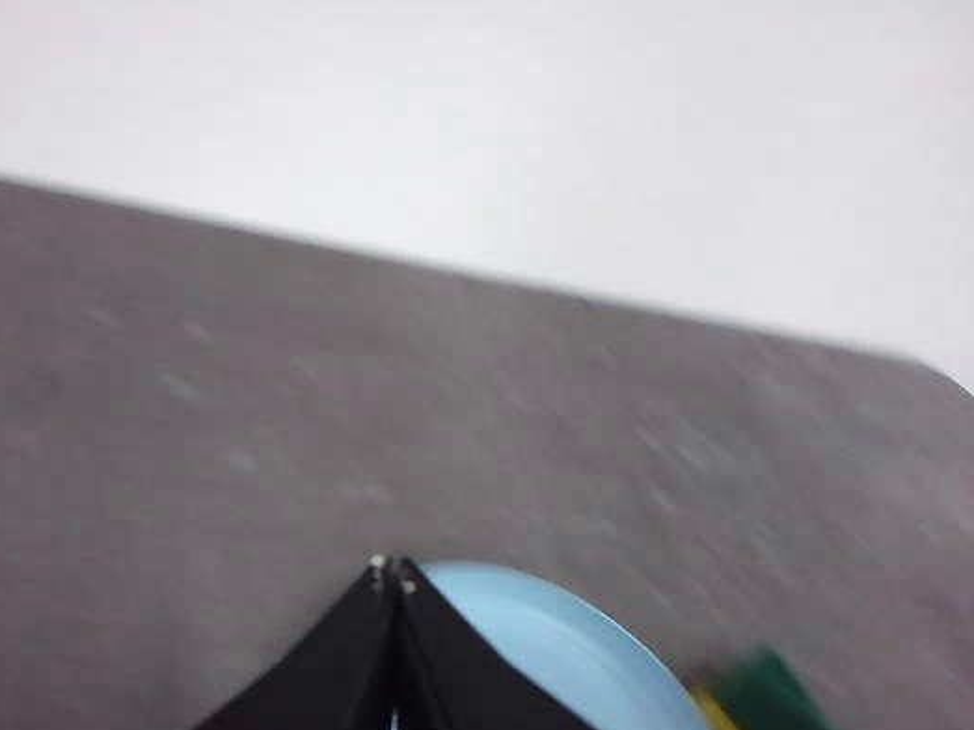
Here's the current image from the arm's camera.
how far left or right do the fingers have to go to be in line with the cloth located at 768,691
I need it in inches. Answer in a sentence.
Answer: Laterally, the cloth located at 768,691 lies away from the gripper tips by 8.3 inches to the right.
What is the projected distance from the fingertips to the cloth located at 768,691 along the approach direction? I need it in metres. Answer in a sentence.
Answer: The approach-axis offset between the TCP and the cloth located at 768,691 is 0.277 metres.
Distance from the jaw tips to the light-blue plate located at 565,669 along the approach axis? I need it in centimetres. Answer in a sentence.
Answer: Moving straight along its axis, the tool tip reaches the level of the light-blue plate located at 565,669 after 26.5 centimetres.
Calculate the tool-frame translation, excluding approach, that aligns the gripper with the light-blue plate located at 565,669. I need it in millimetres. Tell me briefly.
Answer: Move 93 millimetres to the right and 215 millimetres down.
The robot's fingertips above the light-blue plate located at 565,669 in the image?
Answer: Yes.
